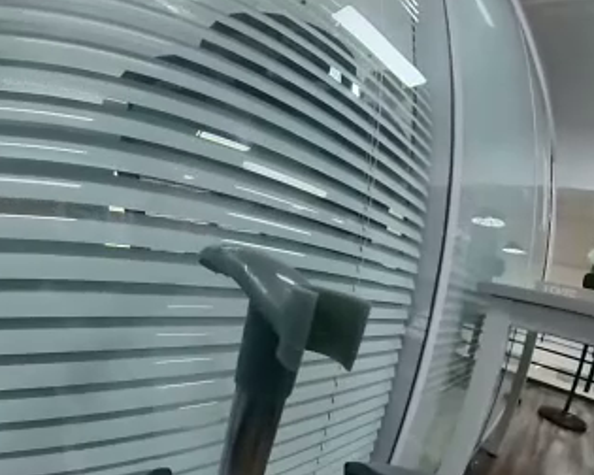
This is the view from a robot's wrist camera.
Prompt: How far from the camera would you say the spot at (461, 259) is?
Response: 49.0 cm

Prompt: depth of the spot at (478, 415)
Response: 45.7 cm

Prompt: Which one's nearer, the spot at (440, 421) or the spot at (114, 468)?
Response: the spot at (114, 468)

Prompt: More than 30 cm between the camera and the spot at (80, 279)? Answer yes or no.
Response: no

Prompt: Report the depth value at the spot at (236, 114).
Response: 22.2 cm

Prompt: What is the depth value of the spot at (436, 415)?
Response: 50.8 cm

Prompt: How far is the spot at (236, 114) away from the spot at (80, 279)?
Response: 16.3 cm

